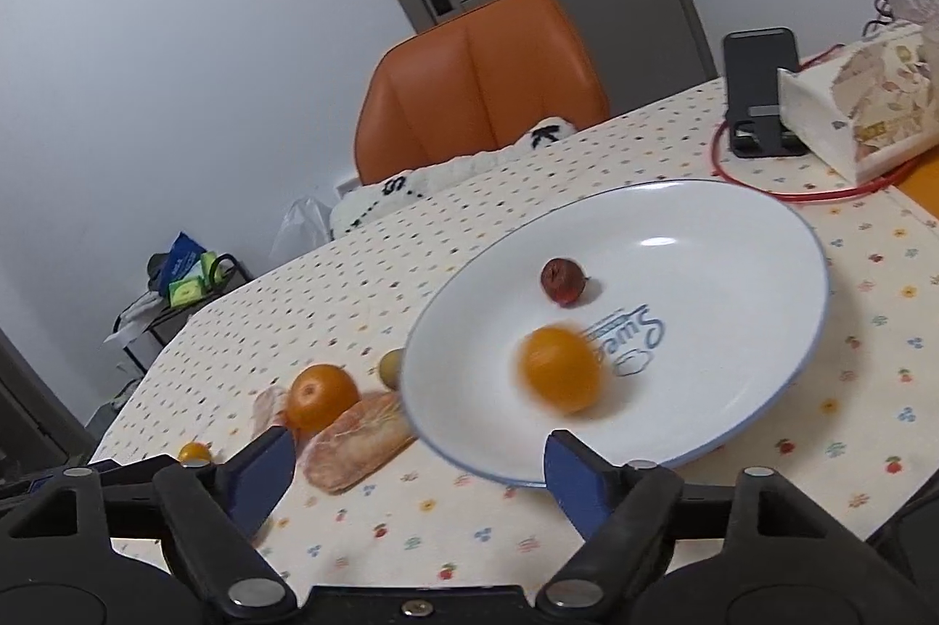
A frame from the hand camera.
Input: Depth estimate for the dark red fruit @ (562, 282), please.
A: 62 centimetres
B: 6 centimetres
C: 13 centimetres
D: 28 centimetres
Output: D
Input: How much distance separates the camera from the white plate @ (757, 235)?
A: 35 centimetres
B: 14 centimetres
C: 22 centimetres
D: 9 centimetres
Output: C
